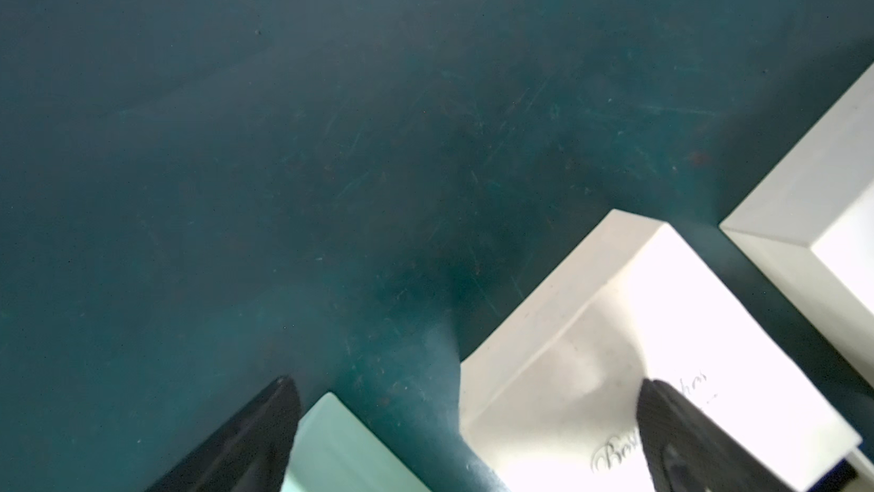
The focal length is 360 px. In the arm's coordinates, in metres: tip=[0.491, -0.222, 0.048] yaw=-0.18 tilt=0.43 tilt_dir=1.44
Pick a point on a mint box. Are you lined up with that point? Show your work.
Mint box: pixel (340, 471)
Where the gripper would land: (472, 389)
Gap right in the picture ≈ -0.040 m
Gap up in the picture ≈ -0.026 m
Picture right, in the arm's axes = (cos(yaw), sin(yaw)) = (cos(-0.18), sin(-0.18)) = (0.984, -0.179)
Picture up, in the arm's axes = (-sin(yaw), cos(yaw)) = (0.179, 0.984)
Move = gap right × picture right + gap up × picture up = -0.040 × (0.984, -0.179) + (-0.026) × (0.179, 0.984) = (-0.044, -0.018) m
Target = tip + move = (0.491, -0.222) + (-0.044, -0.018) = (0.447, -0.240) m
Distance to move = √((-0.044)² + (-0.018)²) = 0.048 m
Lined up (within 0.02 m)? 0.048 ≥ 0.02, so no
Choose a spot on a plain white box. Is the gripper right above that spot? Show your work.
Plain white box: pixel (873, 224)
Where the gripper would land: (472, 389)
Gap right in the picture ≈ 0.103 m
Gap up in the picture ≈ 0.044 m
Picture right, in the arm's axes = (cos(yaw), sin(yaw)) = (cos(-0.18), sin(-0.18)) = (0.984, -0.179)
Picture up, in the arm's axes = (-sin(yaw), cos(yaw)) = (0.179, 0.984)
Move = gap right × picture right + gap up × picture up = 0.103 × (0.984, -0.179) + 0.044 × (0.179, 0.984) = (0.109, 0.025) m
Target = tip + move = (0.491, -0.222) + (0.109, 0.025) = (0.600, -0.197) m
Distance to move = √(0.109² + 0.025²) = 0.112 m
Lined up (within 0.02 m)? 0.112 ≥ 0.02, so no
